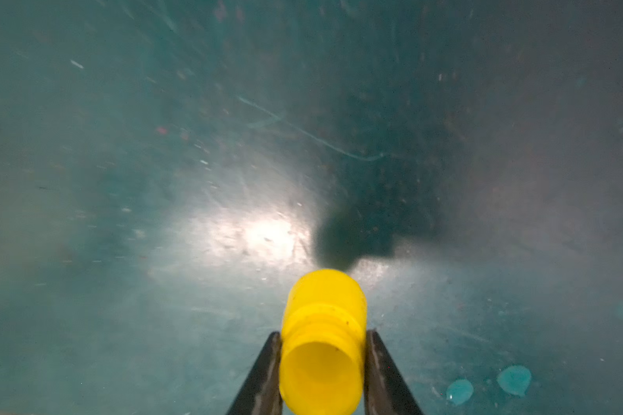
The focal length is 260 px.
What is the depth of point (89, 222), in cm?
14.0
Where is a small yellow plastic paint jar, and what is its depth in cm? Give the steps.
Position in the image: (317, 335)
Edge pixels: (282, 345), (364, 349)
Span in the image = √((364 - 282)² + (349 - 345)²) = 82 px
Physical span ≈ 2.5 cm
Depth = focal length · physical span / span in the image = 260 · 2.5 / 82 = 7.9 cm
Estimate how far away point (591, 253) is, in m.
0.115
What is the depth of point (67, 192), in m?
0.136
